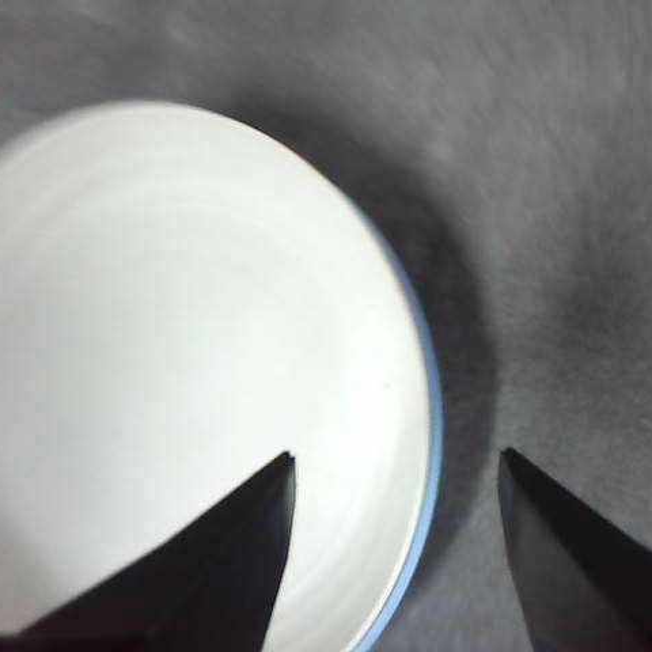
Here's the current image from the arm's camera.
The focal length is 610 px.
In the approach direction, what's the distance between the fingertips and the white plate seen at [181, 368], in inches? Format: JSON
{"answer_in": 4.0}

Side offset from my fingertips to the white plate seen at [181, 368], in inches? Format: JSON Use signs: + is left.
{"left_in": 3.1}

